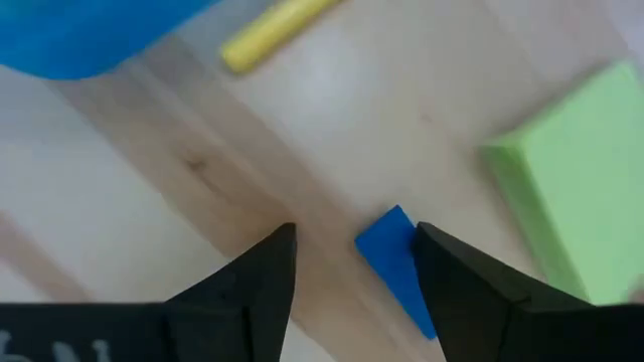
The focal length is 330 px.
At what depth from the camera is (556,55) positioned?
12.6 centimetres

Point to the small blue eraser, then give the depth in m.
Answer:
(395,263), 0.106 m

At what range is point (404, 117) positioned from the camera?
0.350ft

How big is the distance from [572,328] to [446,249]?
1.50 inches

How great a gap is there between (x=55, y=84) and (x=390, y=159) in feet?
0.301

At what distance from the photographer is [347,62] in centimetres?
10.1

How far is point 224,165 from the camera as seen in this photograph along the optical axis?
91mm

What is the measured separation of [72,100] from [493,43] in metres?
0.131

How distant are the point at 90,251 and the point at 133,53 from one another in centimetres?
5.1

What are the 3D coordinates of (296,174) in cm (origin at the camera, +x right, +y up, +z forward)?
(-0.8, 0.3, 9.7)

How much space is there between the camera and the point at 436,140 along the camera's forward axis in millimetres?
111

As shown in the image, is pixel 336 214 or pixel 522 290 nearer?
pixel 522 290

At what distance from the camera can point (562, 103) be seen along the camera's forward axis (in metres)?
0.114

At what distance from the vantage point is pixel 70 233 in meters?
0.080

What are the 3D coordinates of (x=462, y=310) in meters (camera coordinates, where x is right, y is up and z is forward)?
(0.032, -0.029, 0.075)

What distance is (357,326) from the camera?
10.3 cm

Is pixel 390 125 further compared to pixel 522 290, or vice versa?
pixel 390 125

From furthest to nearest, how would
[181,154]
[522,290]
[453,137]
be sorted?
1. [453,137]
2. [181,154]
3. [522,290]
